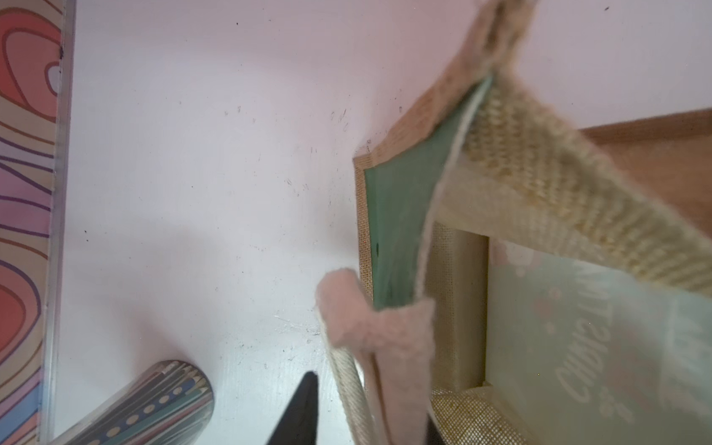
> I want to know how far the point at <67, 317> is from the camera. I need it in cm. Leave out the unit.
29.0
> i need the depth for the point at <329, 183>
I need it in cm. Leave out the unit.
28.9
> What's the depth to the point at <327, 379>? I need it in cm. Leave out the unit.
29.7
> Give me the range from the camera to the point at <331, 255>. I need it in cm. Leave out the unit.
29.2
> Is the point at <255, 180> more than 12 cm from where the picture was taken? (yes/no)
yes
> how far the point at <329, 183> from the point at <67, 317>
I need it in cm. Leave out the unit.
30.6
